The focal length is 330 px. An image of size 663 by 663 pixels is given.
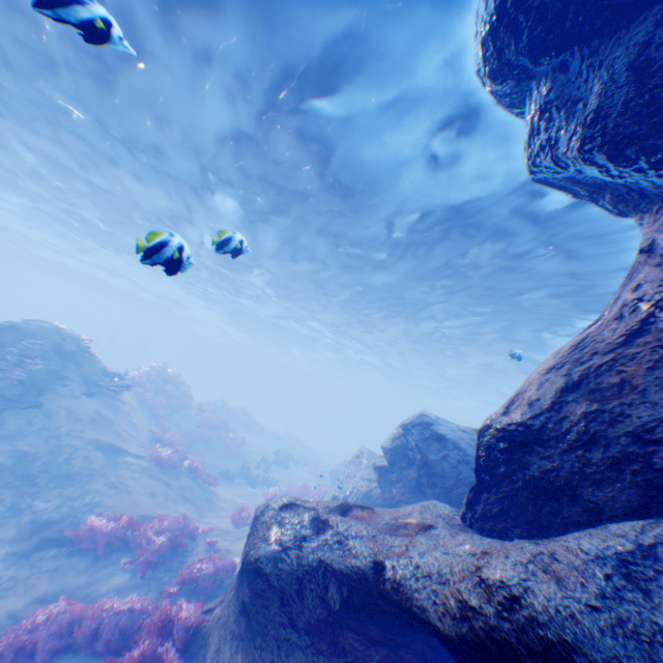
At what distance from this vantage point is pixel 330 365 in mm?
56250

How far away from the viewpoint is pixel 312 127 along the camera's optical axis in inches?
415

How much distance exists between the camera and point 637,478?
9.98 feet

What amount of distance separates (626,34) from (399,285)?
16214 millimetres

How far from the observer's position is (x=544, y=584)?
2.57 m

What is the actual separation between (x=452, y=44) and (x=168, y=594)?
13.8 meters

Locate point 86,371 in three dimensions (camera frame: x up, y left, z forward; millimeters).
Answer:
(-1816, 11155, 15094)

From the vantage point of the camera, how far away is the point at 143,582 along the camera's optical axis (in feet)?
25.7

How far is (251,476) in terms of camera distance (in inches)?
841

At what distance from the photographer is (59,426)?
1174cm

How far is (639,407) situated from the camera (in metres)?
3.19

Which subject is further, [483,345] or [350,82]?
[483,345]

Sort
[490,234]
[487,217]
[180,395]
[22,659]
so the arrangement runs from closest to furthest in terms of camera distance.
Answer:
[22,659], [487,217], [490,234], [180,395]

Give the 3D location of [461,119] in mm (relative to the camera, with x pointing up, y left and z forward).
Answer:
(5662, -3475, 8859)

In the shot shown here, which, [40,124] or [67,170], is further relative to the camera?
[67,170]

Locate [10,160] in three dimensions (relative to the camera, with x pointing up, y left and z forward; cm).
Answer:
(971, 1815, 1877)

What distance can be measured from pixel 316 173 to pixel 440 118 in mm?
4967

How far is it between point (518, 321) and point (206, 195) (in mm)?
18413

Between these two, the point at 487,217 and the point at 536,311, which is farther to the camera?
the point at 536,311

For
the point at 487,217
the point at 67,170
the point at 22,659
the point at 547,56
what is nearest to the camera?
the point at 547,56

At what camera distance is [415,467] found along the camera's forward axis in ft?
30.9

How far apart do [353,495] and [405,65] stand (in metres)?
13.5

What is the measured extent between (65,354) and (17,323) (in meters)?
2.08
